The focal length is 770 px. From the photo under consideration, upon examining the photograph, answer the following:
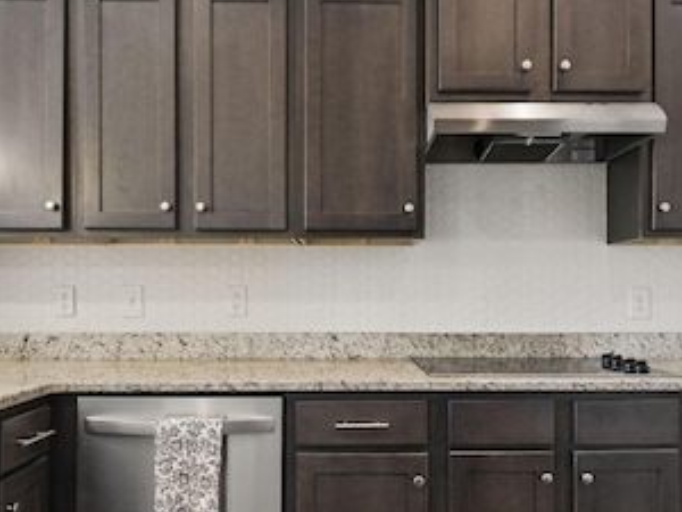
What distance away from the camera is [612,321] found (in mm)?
3184

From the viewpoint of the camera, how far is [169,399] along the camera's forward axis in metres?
2.47

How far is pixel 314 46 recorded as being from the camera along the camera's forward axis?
2.86 m

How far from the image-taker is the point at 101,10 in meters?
2.87

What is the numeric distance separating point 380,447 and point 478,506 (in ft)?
1.22

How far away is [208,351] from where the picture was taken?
314 centimetres

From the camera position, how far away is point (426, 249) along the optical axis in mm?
3202

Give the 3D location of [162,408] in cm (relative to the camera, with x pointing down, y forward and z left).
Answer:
(49, 247, 57)

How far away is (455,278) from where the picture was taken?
319 centimetres

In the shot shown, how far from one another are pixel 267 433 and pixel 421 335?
3.10 feet

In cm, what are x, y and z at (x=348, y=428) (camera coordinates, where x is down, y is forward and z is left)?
(56, 247, -3)

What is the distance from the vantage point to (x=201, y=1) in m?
2.87

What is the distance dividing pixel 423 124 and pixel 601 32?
0.69 metres

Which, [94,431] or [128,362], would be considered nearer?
[94,431]

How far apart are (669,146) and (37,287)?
8.32ft

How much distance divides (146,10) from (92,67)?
11.3 inches

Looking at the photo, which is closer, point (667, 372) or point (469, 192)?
point (667, 372)

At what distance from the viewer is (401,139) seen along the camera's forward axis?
2.84 m

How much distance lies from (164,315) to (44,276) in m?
0.52

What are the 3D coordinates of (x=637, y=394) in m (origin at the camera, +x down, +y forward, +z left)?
(0.46, 2.47, -0.97)

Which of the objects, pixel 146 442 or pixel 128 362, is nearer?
pixel 146 442
